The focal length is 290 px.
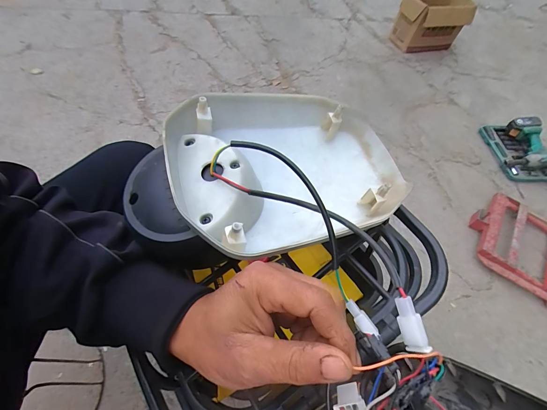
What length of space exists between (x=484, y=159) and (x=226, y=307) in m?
1.456

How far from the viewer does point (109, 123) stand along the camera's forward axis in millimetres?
1139

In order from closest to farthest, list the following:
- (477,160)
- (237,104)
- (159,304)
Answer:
(159,304) → (237,104) → (477,160)

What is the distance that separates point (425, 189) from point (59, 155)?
1388 mm

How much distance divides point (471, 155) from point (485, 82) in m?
0.609

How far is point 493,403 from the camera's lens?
0.699 feet

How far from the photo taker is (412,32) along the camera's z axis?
62.16 inches

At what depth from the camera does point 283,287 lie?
17.9 cm

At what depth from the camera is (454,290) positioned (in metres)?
0.919

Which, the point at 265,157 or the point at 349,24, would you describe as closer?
the point at 265,157

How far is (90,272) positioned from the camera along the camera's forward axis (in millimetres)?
222

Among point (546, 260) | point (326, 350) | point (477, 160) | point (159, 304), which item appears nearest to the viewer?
point (326, 350)

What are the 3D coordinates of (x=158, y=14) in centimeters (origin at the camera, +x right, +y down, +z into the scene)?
(-62.3, -102.7, 155.5)

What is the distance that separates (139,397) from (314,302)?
756 millimetres

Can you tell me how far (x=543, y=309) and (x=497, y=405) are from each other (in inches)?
40.21

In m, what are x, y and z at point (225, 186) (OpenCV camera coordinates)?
(-0.042, -0.016, 0.250)

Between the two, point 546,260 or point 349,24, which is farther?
point 349,24

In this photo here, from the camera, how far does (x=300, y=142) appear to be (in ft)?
1.119

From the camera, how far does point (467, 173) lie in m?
1.194

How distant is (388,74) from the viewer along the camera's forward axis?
1.581 m

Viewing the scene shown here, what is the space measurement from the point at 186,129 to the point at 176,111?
1.8cm

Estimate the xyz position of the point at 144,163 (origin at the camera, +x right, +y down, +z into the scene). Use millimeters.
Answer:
(-122, -39, 275)

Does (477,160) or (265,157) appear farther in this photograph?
(477,160)
